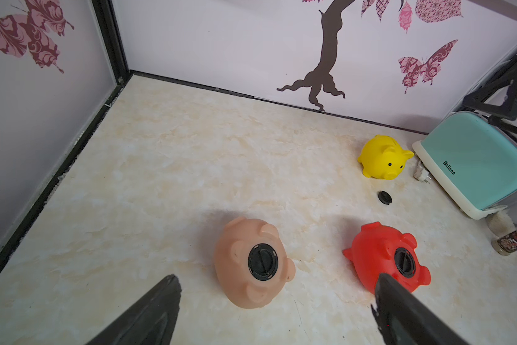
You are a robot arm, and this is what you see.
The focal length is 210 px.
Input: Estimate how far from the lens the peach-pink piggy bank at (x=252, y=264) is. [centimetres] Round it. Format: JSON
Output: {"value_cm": 27}
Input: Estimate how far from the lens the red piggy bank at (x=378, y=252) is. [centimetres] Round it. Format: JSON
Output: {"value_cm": 35}
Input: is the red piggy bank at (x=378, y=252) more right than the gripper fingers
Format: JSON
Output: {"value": true}
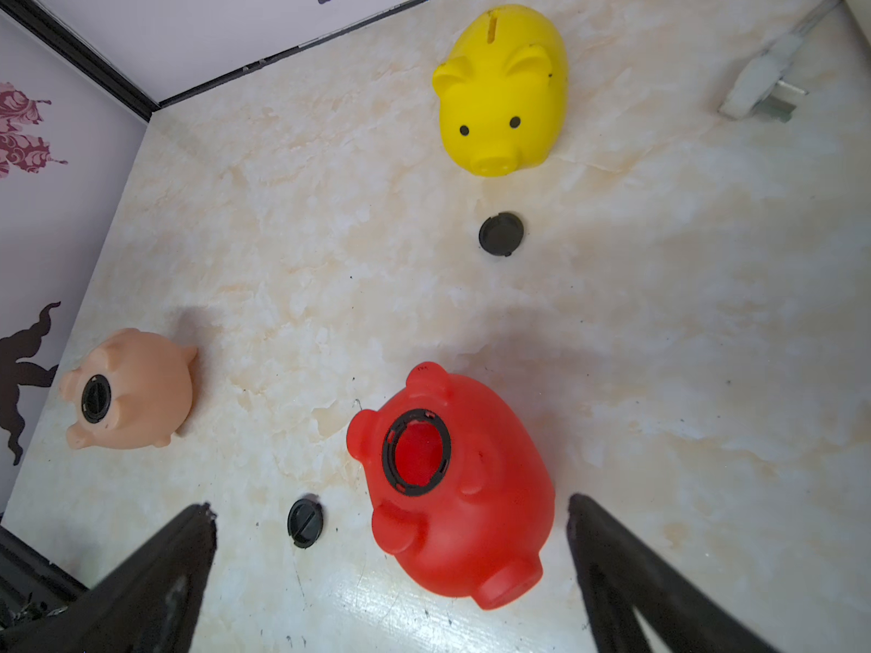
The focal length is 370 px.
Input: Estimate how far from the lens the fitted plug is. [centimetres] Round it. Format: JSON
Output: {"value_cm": 36}
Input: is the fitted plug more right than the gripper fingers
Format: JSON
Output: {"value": false}
